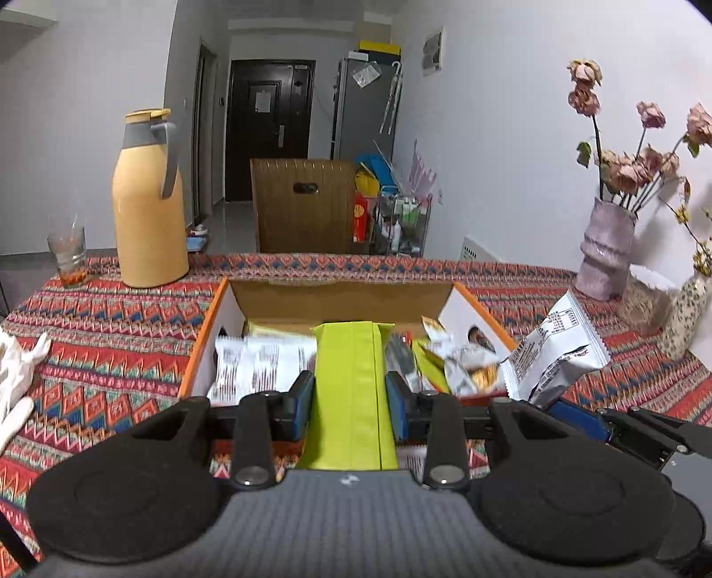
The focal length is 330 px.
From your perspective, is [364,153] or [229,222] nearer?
[364,153]

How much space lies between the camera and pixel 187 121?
259.2 cm

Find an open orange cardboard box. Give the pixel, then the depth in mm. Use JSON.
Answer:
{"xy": [203, 347], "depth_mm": 284}

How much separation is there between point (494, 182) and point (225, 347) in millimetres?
1416

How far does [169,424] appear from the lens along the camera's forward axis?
79 millimetres

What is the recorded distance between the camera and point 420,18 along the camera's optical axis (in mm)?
1964

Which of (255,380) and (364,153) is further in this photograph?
(364,153)

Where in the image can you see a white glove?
[14,378]

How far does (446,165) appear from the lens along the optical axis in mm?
1817

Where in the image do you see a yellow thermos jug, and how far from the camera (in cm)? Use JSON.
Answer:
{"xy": [149, 200], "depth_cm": 45.2}

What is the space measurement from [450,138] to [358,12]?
2.78 meters

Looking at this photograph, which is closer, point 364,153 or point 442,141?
point 442,141

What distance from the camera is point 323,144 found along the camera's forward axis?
435.5cm

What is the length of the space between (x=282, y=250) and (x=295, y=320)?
772 mm

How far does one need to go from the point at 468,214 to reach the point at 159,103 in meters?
2.39

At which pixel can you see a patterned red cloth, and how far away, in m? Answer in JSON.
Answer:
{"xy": [111, 329], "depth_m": 0.388}

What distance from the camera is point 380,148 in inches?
112.39

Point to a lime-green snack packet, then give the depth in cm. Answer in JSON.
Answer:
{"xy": [349, 391], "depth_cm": 14.3}

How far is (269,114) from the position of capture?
4041mm

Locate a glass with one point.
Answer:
(67, 254)

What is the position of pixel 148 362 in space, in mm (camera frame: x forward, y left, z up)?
(345, 246, -79)

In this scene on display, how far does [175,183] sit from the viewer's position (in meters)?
0.48

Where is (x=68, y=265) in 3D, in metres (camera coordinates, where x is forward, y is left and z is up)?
(0.457, 0.533, 0.060)
